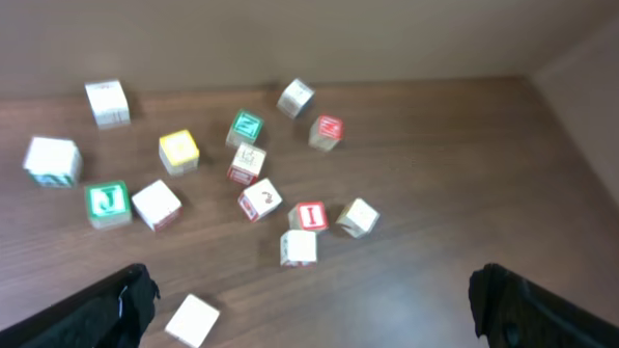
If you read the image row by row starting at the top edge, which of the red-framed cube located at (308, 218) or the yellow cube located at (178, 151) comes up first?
the yellow cube
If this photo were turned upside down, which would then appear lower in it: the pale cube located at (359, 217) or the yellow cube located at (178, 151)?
the yellow cube
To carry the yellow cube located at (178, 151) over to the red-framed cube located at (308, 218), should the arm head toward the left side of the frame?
no
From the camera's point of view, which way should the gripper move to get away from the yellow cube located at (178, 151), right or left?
right
